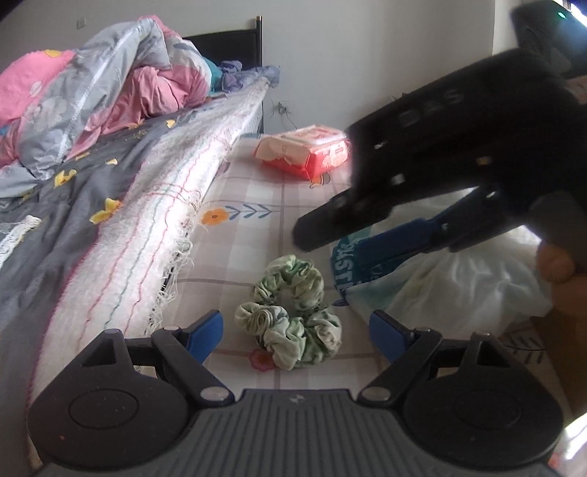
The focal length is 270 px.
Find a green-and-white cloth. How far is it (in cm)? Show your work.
Location: (308, 338)
Opposite edges: (264, 347), (323, 288)
Size in the image = √((323 − 264)² + (347 − 288)²) = 83 px
Actual size ≈ 6.1 cm
Depth = focal length × actual size / size in the image = 270 × 6.1 / 83 = 19.8 cm
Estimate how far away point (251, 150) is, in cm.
52.1
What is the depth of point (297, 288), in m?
0.199
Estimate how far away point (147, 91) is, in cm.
71.6
